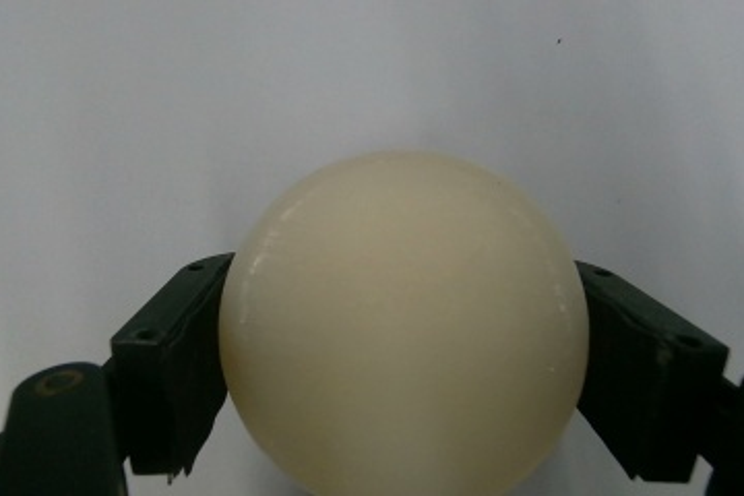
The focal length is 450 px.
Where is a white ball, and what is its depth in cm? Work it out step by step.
Position in the image: (404, 315)
Endpoints: (220, 324), (585, 324)
Size in the image = 585 - 220 = 365 px
True size ≈ 5.9 cm
Distance from the camera = focal length × true size / size in the image = 450 × 5.9 / 365 = 7.3 cm
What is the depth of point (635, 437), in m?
0.068
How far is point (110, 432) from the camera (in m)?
0.054
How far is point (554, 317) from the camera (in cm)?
6.9
